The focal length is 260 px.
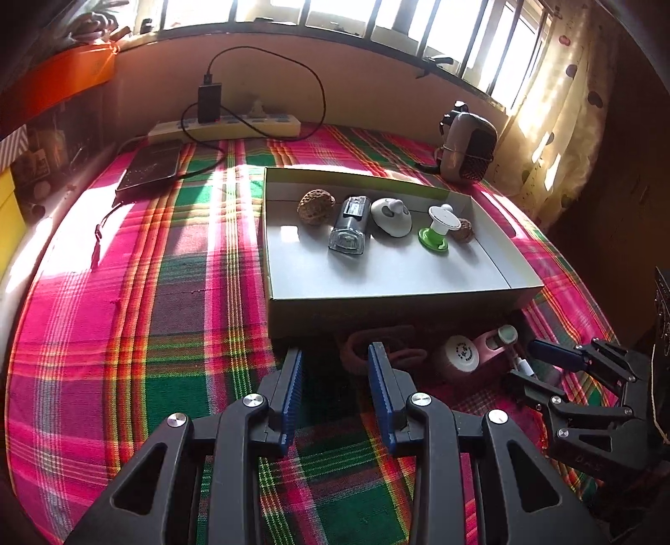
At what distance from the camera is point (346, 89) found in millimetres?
435

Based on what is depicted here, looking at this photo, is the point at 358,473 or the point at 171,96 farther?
the point at 171,96

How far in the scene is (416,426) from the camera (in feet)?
0.22

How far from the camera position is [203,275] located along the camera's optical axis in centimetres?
16.1

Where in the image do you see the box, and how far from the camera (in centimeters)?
[377, 306], 13.6 centimeters

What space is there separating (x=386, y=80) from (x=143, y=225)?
55.2 centimetres

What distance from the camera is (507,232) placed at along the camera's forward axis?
1.074ft

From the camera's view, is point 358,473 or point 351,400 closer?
point 358,473

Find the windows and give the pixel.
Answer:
(292, 12)

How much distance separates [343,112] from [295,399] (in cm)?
57.5

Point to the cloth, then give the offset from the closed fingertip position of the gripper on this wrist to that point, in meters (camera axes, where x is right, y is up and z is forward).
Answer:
[126,235], offset (-0.180, 0.077, 0.037)

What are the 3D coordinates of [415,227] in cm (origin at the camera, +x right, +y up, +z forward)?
(8.3, 5.9, 25.3)

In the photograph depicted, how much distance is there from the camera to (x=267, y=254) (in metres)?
0.13

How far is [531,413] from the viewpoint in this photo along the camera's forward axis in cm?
13.6

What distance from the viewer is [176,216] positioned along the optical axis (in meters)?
0.19

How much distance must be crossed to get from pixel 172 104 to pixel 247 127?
0.662 feet

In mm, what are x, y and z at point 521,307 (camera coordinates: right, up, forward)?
(185, -23, 208)

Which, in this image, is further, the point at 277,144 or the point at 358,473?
the point at 277,144

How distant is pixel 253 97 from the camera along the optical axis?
39.3 cm

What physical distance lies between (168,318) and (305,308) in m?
0.09
